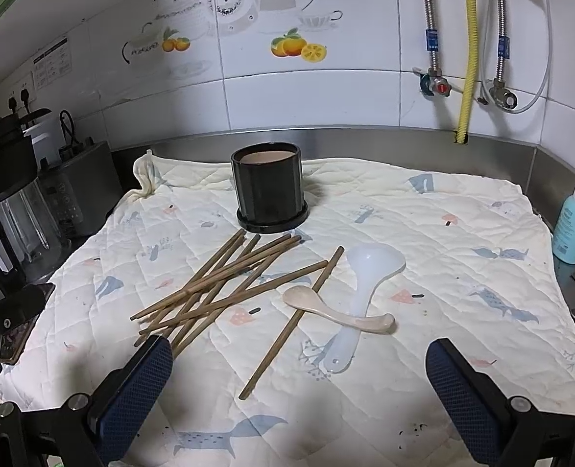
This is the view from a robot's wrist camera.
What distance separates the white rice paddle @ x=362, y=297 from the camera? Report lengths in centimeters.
About 31.6 cm.
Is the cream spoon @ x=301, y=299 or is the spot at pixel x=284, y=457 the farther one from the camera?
The cream spoon @ x=301, y=299 is the farther one.
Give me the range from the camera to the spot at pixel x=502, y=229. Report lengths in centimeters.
I'd say 38.4 cm.
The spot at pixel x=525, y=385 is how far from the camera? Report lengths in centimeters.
It's about 18.7 cm away.
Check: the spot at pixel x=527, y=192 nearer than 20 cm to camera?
Nope
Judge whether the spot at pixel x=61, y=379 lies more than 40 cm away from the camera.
Nope
